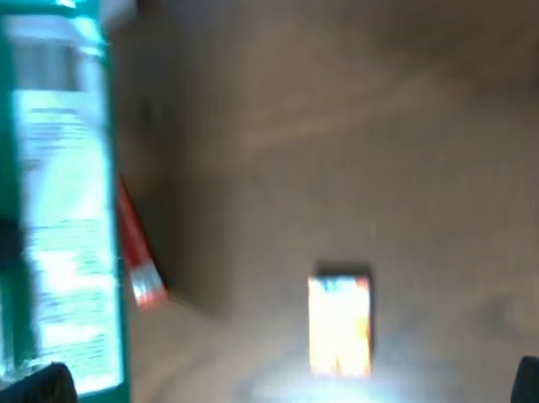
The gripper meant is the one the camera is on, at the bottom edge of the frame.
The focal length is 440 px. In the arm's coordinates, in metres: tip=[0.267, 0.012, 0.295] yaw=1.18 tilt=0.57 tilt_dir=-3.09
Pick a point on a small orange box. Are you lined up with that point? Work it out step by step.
Small orange box: at (338, 293)
Going straight down, the gripper lands at: (377, 304)
Offset right in the picture ≈ -0.030 m
Offset up in the picture ≈ 0.009 m
Picture right, in the arm's axes = (cos(yaw), sin(yaw)) = (cos(1.18), sin(1.18)) = (0.381, 0.925)
Picture up, in the arm's axes = (-sin(yaw), cos(yaw)) = (-0.925, 0.381)
Move = offset right × picture right + offset up × picture up = -0.030 × (0.381, 0.925) + 0.009 × (-0.925, 0.381) = (-0.020, -0.024) m
Target = tip + move = (0.267, 0.012) + (-0.020, -0.024) = (0.247, -0.012) m
Length of the move = √((-0.020)² + (-0.024)²) = 0.031 m
Lined up (within 0.02 m)? 0.031 ≥ 0.02, so no
